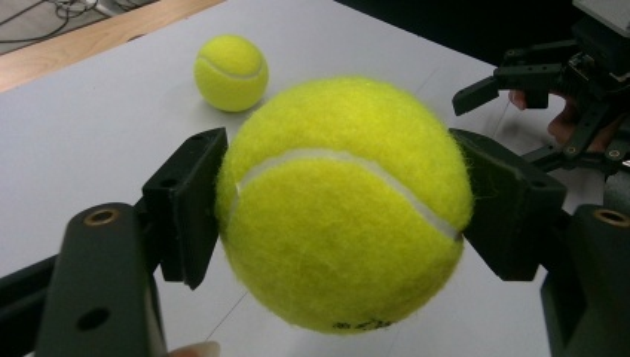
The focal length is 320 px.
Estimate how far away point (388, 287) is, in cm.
7.7
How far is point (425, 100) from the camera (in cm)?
36.2
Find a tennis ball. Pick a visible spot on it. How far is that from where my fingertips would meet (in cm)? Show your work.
Where the fingertips would meet: pixel (329, 164), depth ~ 10.8 cm
Tennis ball: pixel (343, 197), depth ~ 7.3 cm
Forward = object depth - fingertip depth = 7.3 - 10.8 = -3.5 cm
Right of the fingertips ~ 0.2 cm
Down from the fingertips ~ 0.9 cm
Straight-line distance = sqrt(forward**2 + right**2 + down**2) = sqrt((-3.5)**2 + 0.2**2 + 0.9**2) = 3.6 cm
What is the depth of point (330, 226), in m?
0.07
